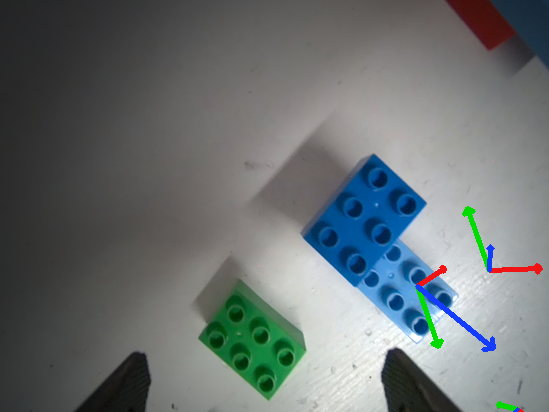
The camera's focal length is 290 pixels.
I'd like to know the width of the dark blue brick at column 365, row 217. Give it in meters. 0.032
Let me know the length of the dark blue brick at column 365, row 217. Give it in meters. 0.048
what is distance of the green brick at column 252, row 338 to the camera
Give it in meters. 0.149
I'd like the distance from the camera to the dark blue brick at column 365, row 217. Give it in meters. 0.132
